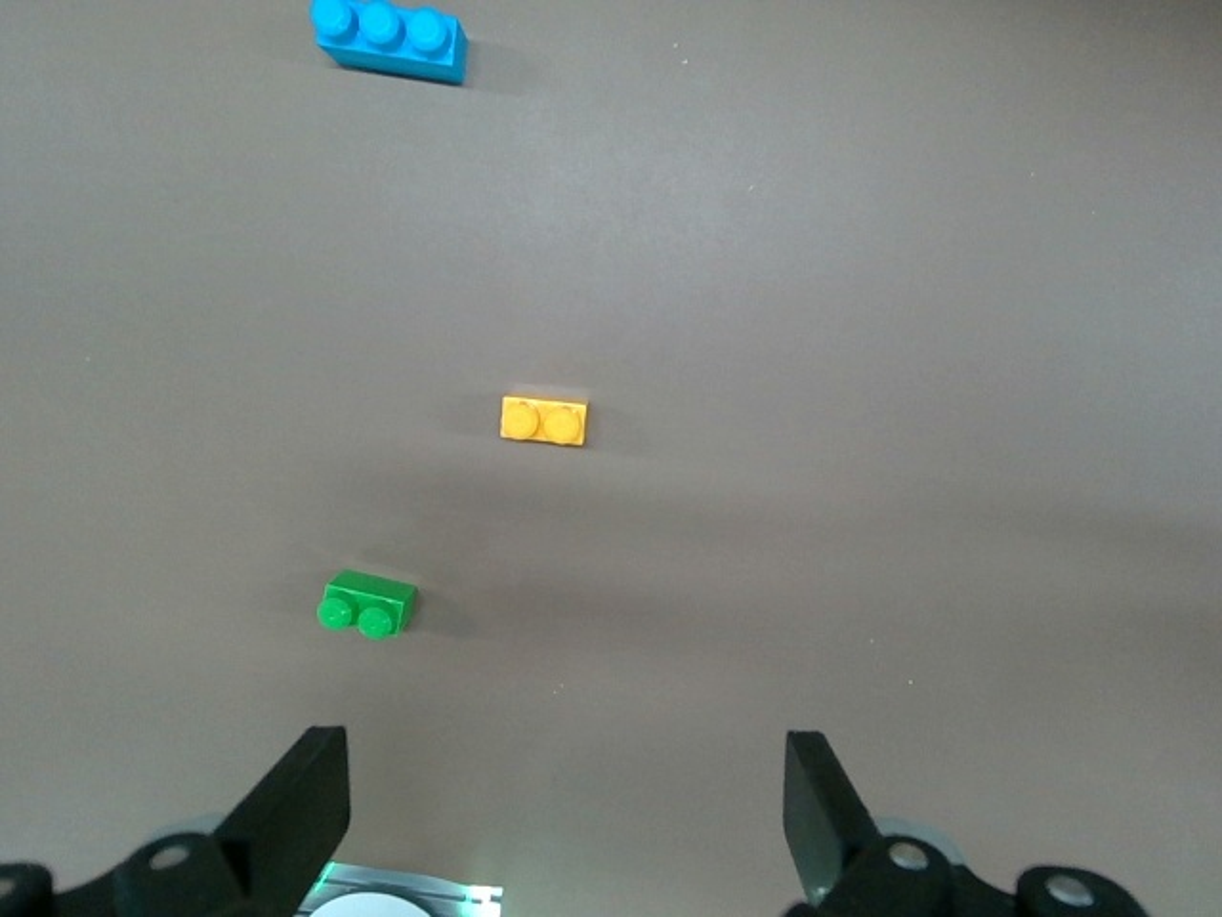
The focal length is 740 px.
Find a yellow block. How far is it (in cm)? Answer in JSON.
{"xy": [545, 423], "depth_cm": 54.1}
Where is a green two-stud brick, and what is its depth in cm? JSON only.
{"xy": [371, 604], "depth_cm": 57.2}
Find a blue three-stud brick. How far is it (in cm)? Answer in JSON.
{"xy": [390, 37], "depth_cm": 48.9}
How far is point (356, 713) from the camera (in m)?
0.639
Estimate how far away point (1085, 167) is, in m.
0.554
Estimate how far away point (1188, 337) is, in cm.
58.0
